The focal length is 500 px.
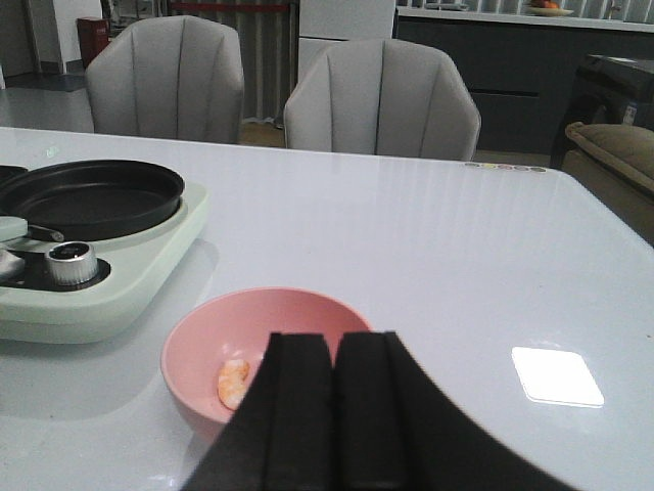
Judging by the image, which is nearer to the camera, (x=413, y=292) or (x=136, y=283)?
(x=136, y=283)

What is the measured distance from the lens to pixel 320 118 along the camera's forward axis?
1.31 m

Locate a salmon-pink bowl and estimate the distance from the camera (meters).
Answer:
(205, 343), 0.347 meters

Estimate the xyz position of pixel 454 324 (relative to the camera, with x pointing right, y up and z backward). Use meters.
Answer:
(0.119, -0.083, -0.459)

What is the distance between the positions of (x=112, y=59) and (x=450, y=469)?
1.70 metres

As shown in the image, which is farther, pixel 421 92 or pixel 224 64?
pixel 224 64

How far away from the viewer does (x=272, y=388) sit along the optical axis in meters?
0.09

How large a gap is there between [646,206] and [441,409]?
1.44m

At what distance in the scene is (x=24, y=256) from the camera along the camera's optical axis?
397 mm

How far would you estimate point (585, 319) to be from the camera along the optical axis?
0.48 metres

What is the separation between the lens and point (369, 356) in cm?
10.5

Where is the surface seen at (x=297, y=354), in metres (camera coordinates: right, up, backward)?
(-0.005, -0.025, -0.103)

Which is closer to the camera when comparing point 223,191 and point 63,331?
point 63,331

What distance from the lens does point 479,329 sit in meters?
0.45

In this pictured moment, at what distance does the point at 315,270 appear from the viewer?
21.01 inches

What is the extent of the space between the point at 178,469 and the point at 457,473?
0.925 feet

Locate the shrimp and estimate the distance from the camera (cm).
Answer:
(233,382), 34.6 cm

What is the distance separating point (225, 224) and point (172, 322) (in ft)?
0.68

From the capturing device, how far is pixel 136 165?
562 mm
